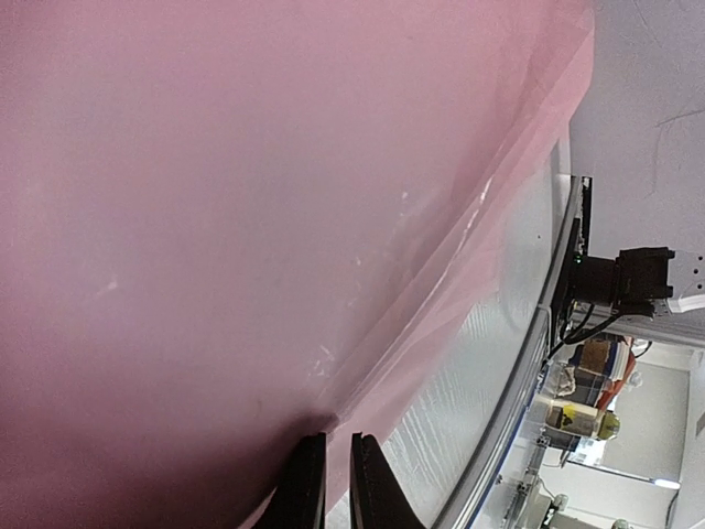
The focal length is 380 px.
Operator: distance from camera to pixel (468, 271) (meters)? Just the number.
Robot: 0.169
Operator: Camera distance of pixel (318, 375) (meters)? Just the number.
Robot: 0.099
Operator: Which is further into the scene, pixel (430, 476) or pixel (549, 207)?
Robot: pixel (549, 207)
Operator: Looking at this photo, would you say pixel (576, 479) is nearer to the camera than pixel (188, 219)?
Robot: No.
Operator: how far away is pixel (301, 143) from the camera in this shot
Use meters. Just the number.
Robot: 0.079
Operator: What's the spatial distance between pixel (318, 375) and pixel (188, 219) (meters)? Just the number.
Robot: 0.057
